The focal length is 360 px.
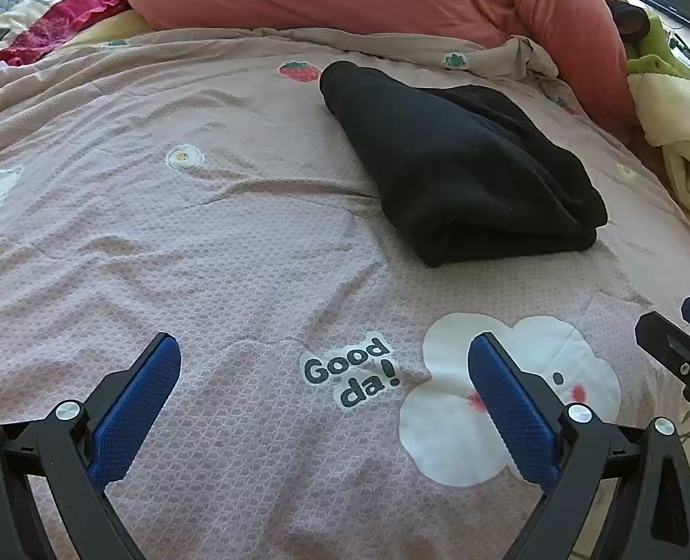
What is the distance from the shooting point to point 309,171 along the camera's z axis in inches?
10.77

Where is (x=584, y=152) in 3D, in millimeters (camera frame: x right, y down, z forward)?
(344, -168, 395)

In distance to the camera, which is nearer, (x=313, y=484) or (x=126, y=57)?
(x=313, y=484)

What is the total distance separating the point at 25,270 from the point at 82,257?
0.041 meters

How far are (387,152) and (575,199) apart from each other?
0.524ft

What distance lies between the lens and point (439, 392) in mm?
161

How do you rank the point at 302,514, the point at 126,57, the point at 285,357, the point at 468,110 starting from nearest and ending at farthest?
the point at 302,514, the point at 285,357, the point at 468,110, the point at 126,57

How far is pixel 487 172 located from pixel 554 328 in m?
0.108

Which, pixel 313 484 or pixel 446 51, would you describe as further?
pixel 446 51

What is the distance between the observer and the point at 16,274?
144mm

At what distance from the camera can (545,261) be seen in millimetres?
239

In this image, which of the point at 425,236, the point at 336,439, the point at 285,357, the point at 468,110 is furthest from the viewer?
the point at 468,110

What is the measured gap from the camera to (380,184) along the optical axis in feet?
0.766

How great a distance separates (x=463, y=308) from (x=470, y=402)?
0.196 ft

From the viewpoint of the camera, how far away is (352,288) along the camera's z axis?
0.631 feet

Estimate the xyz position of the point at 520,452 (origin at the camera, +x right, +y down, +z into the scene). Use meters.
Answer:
(0.046, 0.046, 0.077)

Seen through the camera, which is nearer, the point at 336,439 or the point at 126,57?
the point at 336,439

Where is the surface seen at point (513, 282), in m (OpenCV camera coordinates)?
(0.113, 0.004, 0.220)

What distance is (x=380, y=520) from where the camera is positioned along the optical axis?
0.386ft

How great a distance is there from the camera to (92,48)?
35.7 cm

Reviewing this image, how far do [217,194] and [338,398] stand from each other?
16.8 centimetres

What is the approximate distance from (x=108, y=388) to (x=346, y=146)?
0.920ft

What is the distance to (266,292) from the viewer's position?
7.20 inches
